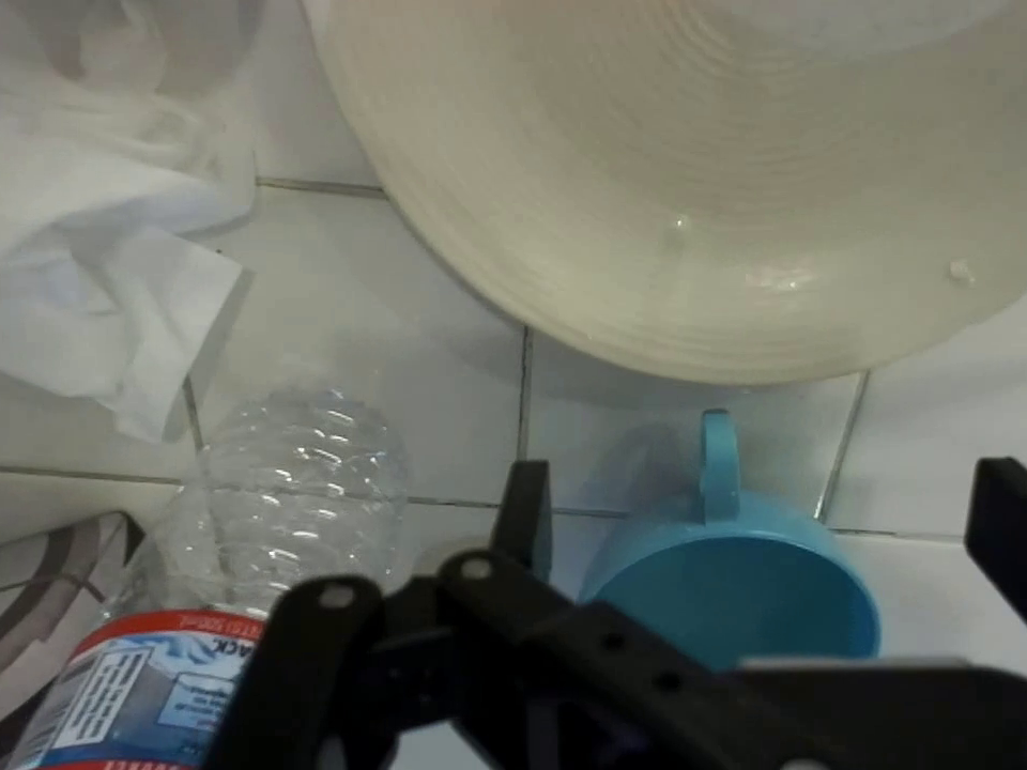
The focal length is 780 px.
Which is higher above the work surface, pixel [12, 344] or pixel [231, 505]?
Pixel [231, 505].

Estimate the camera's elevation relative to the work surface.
22.8 cm.

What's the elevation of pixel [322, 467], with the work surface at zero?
3.8 cm.

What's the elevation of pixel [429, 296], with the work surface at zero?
0.0 cm.

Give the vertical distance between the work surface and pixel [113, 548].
1.5 cm.

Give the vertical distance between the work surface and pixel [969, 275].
2.5 cm.

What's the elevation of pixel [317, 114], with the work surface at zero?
0.0 cm.

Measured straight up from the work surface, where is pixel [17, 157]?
3.1 cm.

